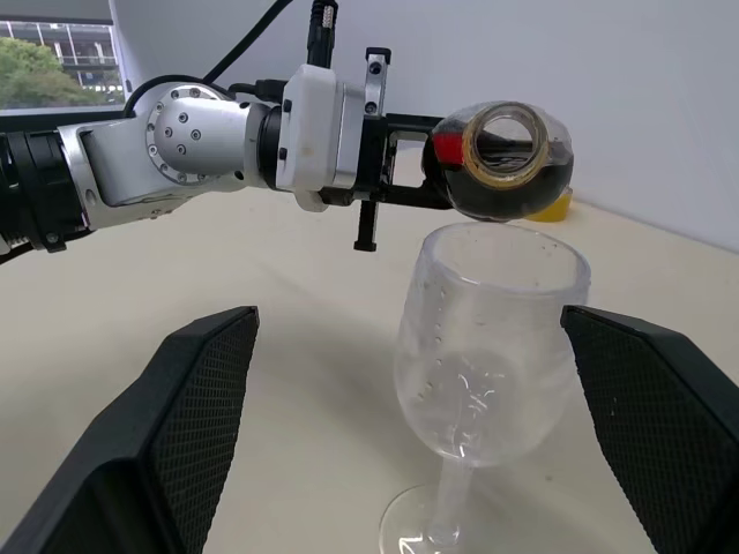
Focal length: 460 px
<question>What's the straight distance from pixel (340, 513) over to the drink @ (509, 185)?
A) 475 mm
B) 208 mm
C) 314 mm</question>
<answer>B</answer>
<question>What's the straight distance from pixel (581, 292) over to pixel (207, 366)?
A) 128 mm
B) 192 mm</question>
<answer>A</answer>
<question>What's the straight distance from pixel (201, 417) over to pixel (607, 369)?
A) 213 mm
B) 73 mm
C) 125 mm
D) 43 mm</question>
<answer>B</answer>
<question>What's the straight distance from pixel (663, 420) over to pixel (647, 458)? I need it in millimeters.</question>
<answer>8 mm</answer>
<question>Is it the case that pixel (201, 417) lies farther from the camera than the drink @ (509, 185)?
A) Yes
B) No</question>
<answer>B</answer>
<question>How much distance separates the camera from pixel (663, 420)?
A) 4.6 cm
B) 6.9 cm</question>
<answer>B</answer>
